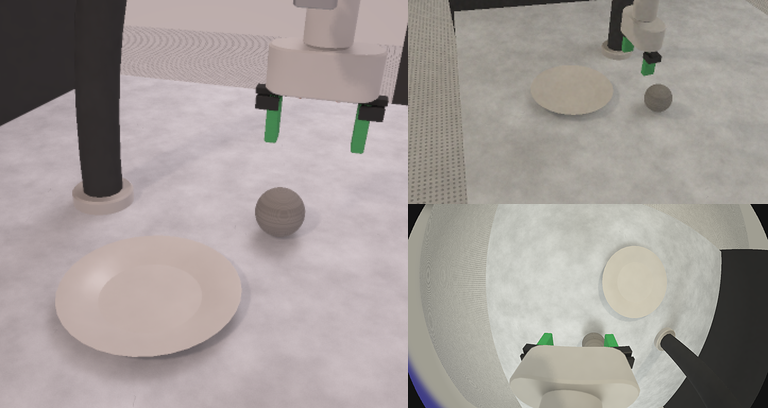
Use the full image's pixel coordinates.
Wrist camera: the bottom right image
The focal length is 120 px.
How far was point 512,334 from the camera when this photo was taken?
1.125ft

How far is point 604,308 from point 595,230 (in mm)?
217

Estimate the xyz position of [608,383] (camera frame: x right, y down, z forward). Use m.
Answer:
(0.012, 0.047, 0.062)

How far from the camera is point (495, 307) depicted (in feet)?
1.040

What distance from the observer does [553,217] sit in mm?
260

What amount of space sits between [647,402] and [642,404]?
0.120ft

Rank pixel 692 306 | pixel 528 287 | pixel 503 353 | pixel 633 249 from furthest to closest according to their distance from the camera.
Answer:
pixel 503 353 > pixel 692 306 > pixel 528 287 > pixel 633 249

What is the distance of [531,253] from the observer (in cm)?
28.4

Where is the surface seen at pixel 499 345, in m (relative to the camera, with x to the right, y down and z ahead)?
(-0.343, 0.150, 0.354)

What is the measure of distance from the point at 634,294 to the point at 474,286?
58.21 inches

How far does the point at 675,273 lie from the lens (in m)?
0.309

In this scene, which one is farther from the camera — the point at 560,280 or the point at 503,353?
the point at 503,353

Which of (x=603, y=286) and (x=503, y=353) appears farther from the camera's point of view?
(x=503, y=353)

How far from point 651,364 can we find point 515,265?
60.0 centimetres

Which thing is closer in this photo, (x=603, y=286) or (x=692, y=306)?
(x=603, y=286)

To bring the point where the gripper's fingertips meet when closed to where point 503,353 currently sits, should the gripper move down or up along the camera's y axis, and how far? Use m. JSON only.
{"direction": "down", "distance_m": 0.140}

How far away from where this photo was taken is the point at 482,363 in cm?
112.7

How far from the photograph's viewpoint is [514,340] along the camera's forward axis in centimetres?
34.9

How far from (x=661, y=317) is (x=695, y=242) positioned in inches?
13.16

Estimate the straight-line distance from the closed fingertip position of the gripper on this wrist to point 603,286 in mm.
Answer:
176

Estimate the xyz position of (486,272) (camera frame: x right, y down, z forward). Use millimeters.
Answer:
(-338, -111, 286)

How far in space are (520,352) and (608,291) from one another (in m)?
0.368

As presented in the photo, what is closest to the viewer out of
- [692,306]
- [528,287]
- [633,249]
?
[633,249]

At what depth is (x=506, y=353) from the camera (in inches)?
14.31

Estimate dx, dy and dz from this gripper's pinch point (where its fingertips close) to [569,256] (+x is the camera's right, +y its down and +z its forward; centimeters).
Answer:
(-3.4, -17.8, 13.1)

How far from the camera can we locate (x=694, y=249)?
0.935 feet

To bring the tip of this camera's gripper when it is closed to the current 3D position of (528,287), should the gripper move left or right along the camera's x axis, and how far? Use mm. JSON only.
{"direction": "left", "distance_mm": 158}
